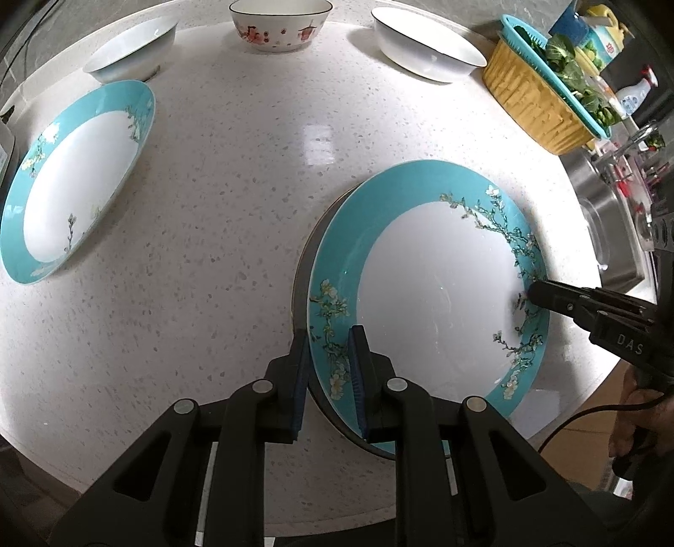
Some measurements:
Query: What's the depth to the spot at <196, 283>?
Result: Its depth is about 15.8 centimeters.
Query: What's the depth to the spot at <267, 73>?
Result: Its depth is about 23.0 centimeters.
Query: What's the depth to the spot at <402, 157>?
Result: Its depth is about 22.3 centimeters.
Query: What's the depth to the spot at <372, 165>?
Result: Its depth is about 21.2 centimeters.
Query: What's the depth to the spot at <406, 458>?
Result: Its depth is about 4.9 centimeters.
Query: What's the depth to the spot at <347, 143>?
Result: Its depth is about 21.4 centimeters.
